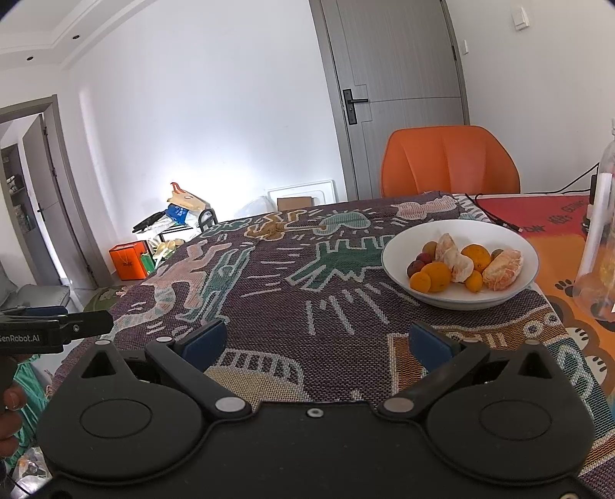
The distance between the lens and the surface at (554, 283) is 28.8 centimetres.
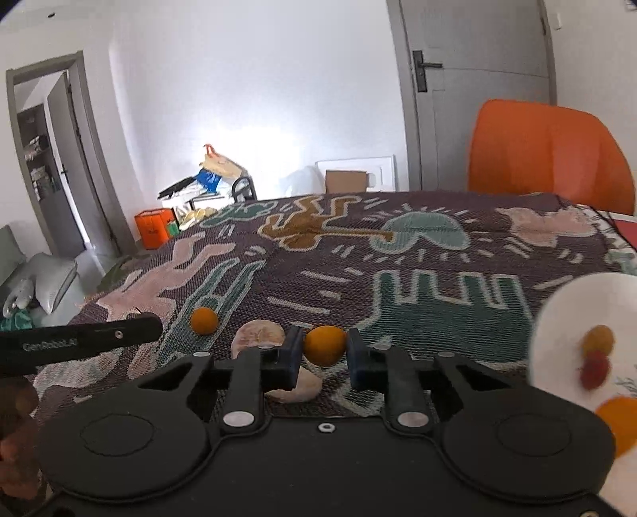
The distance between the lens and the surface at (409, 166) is 155.4 centimetres.
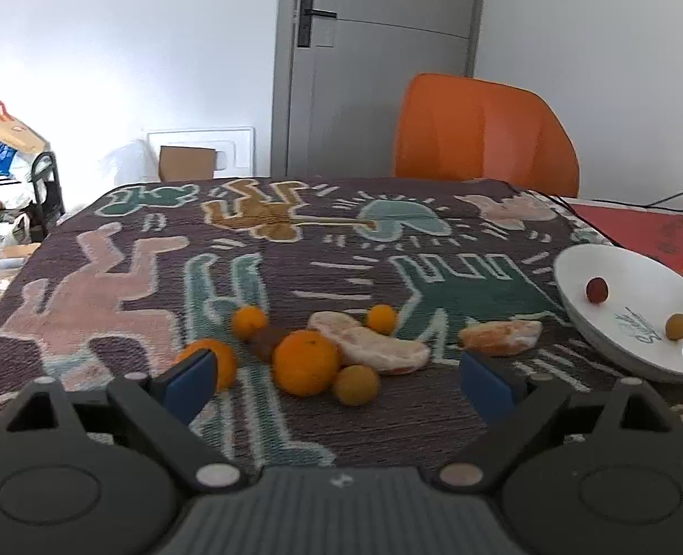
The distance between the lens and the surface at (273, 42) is 146.3 centimetres.
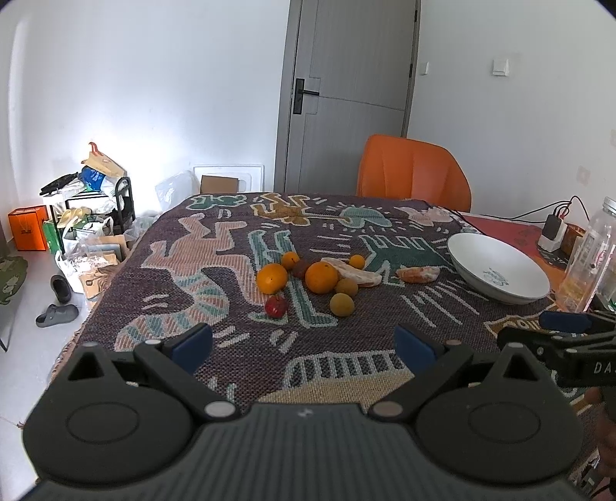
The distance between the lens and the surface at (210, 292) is 33.3 centimetres.
